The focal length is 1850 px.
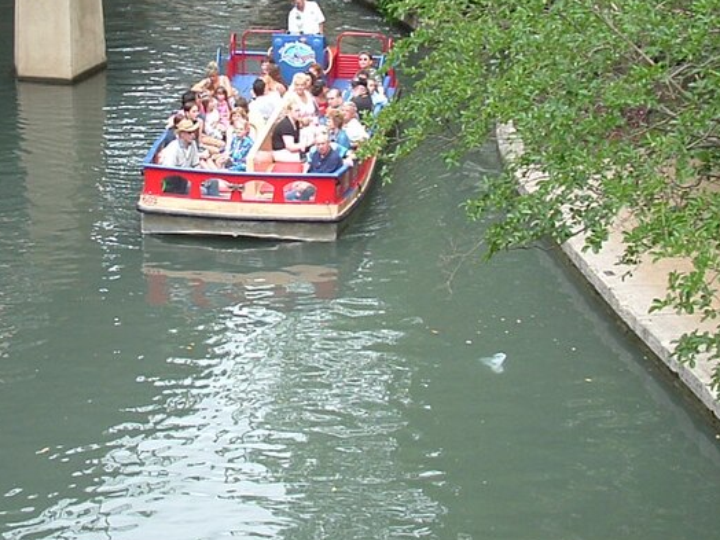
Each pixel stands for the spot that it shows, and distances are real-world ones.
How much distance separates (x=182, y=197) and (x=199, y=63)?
11362mm

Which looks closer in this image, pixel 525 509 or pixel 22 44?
pixel 525 509

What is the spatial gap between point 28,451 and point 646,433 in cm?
536

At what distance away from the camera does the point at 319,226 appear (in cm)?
2172

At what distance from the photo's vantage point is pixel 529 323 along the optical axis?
19.1 meters

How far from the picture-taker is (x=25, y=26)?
102 feet

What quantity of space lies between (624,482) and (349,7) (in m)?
24.2

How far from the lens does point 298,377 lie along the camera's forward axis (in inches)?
699

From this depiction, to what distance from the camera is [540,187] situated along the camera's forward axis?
1152cm

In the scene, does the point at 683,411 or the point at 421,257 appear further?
the point at 421,257

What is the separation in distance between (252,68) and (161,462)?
44.3ft

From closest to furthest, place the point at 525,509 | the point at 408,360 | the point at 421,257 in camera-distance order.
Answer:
1. the point at 525,509
2. the point at 408,360
3. the point at 421,257

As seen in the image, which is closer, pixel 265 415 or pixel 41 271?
pixel 265 415

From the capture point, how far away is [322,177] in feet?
70.7

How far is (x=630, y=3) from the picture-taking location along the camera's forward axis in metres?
11.3

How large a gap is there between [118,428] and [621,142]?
6.51 metres

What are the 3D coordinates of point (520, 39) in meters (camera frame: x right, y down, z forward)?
(1.01, -1.45, 11.61)

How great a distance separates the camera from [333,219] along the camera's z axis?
21.7 metres

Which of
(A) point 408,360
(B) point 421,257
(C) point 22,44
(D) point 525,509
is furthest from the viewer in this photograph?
(C) point 22,44

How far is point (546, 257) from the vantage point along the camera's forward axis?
21.4 metres

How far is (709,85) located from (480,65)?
8.39 feet

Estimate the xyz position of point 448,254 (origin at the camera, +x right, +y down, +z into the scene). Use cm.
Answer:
(102, -18, 2145)

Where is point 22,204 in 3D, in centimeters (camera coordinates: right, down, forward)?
(-438, -85, 2385)
